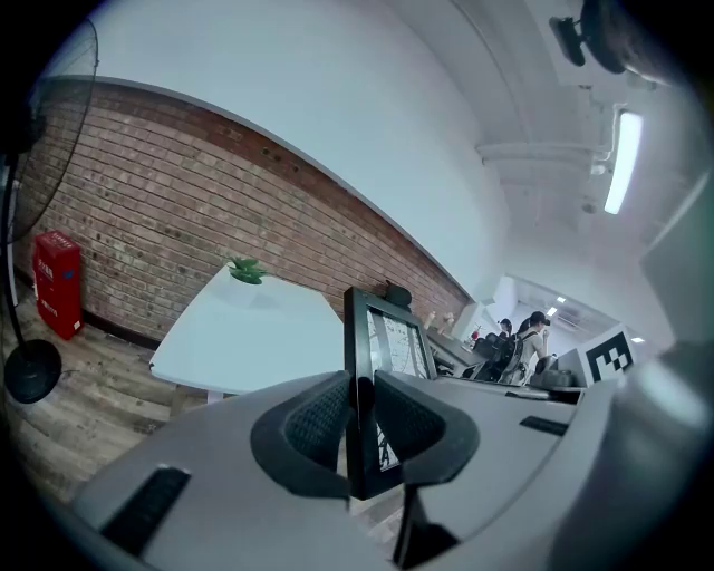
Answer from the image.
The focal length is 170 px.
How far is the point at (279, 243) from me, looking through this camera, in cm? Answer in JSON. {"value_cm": 92.1}
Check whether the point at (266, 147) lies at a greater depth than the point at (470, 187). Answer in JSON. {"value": false}
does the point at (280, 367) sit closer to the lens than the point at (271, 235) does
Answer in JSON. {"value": true}
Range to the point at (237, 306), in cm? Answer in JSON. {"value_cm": 47.1}
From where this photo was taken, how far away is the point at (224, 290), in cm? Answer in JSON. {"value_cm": 51.8}
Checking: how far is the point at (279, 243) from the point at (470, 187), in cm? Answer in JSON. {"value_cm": 188.0}
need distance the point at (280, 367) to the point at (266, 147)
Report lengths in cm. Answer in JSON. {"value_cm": 105.3}
